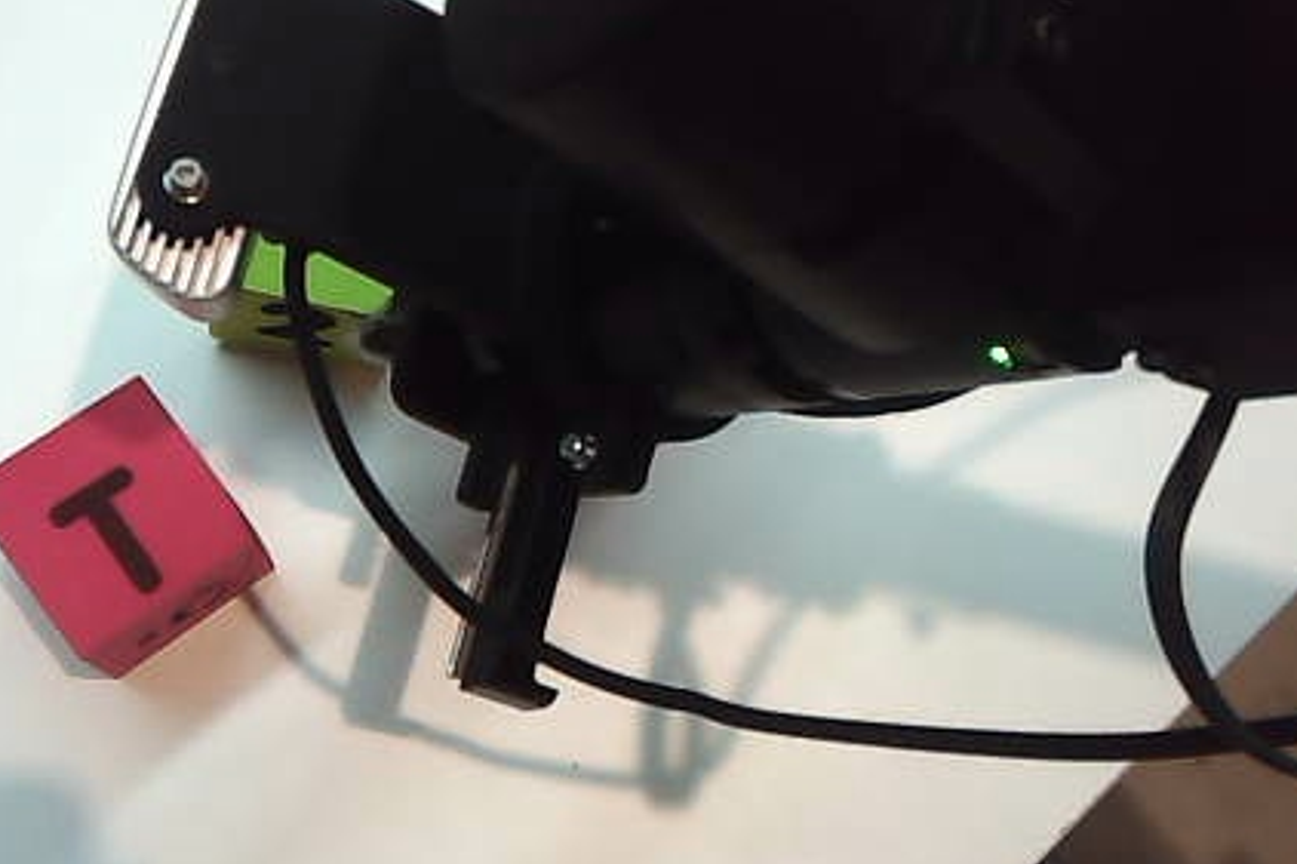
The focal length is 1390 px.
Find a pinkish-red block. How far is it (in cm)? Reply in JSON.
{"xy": [109, 511], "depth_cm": 33.7}
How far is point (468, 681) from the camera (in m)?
0.267
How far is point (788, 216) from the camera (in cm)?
17.3
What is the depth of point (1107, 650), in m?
0.411
